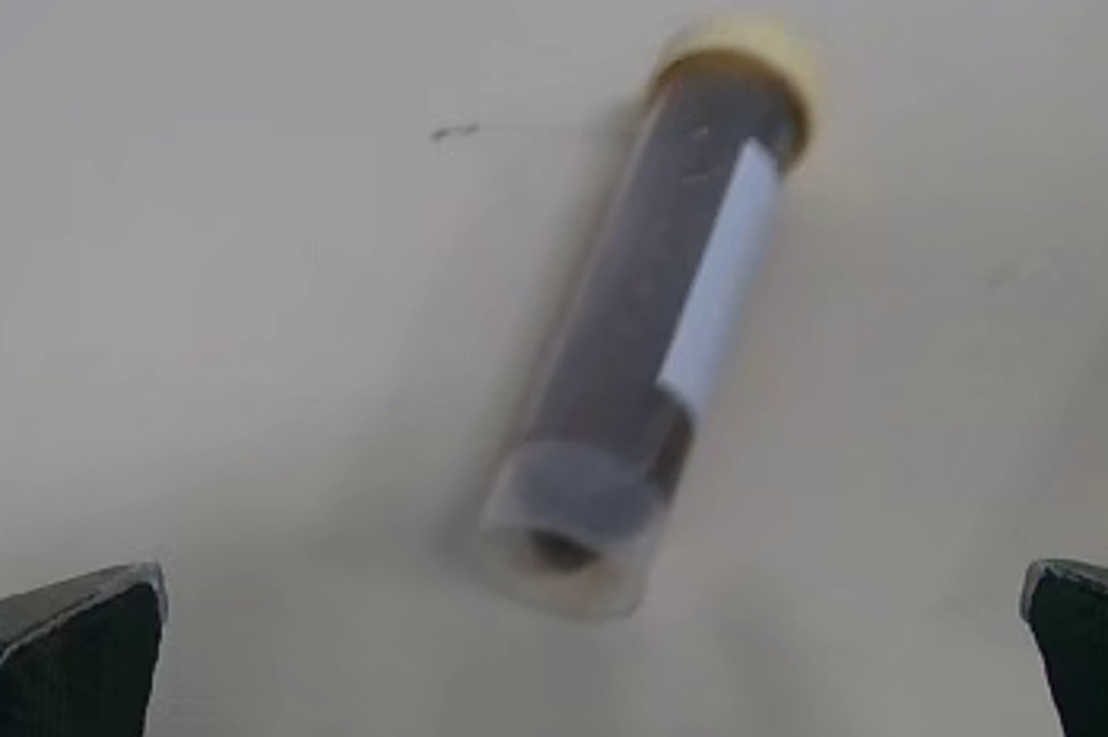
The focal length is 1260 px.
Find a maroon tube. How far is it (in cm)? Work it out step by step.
Pixel: (639, 319)
Endpoints: (570, 288), (727, 346)
Apparent span = √((727 − 570)² + (346 − 288)²) = 167 px
Physical span ≈ 2.7 cm
Depth = focal length × physical span / apparent span = 1260 × 2.7 / 167 = 20.4 cm
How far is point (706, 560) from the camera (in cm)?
20.0
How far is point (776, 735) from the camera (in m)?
0.177
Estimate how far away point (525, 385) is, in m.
0.225
